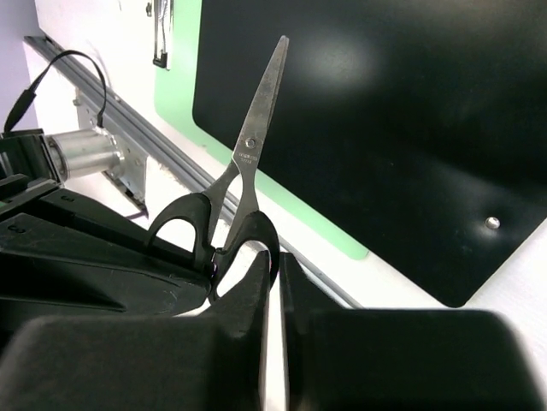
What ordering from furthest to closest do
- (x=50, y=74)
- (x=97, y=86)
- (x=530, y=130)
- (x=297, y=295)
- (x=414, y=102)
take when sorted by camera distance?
(x=50, y=74), (x=97, y=86), (x=414, y=102), (x=530, y=130), (x=297, y=295)

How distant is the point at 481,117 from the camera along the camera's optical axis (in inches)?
7.37

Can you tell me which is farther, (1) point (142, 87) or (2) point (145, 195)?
(2) point (145, 195)

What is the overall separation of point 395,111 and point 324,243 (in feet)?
0.441

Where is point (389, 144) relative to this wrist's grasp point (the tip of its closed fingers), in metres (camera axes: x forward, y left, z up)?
(0.080, -0.078, 0.066)

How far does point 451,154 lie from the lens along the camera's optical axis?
0.669 ft

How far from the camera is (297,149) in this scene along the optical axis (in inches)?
11.15

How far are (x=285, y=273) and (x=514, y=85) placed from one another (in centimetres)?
16.0

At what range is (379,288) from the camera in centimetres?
28.3

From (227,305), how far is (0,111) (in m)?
0.791

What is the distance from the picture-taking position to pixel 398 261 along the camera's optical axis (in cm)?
25.5

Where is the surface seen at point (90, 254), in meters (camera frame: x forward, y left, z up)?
(0.127, 0.071, -0.018)

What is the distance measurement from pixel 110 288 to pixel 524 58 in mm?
221

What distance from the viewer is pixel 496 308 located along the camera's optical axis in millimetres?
224

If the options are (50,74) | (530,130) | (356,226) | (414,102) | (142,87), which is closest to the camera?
(530,130)

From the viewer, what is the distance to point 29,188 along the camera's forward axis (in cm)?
14.2

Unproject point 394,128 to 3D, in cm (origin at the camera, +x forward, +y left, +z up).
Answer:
(22.3, -7.8, 5.2)

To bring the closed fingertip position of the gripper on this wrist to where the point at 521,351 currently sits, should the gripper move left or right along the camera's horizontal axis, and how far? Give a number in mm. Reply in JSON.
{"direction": "right", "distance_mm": 25}

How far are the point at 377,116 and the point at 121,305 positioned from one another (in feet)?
0.622

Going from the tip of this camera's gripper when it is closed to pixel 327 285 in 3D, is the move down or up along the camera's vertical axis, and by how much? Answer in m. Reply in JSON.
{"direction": "down", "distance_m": 0.051}

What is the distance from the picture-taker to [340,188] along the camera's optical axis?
0.269m

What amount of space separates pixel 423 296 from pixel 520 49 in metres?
0.173

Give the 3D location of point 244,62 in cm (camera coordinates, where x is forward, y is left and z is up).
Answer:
(29.1, 2.9, 12.6)

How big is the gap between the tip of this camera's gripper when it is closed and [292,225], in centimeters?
17.9

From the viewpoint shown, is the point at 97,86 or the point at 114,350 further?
the point at 97,86

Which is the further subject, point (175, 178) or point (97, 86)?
point (97, 86)

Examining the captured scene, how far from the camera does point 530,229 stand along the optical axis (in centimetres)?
18.9
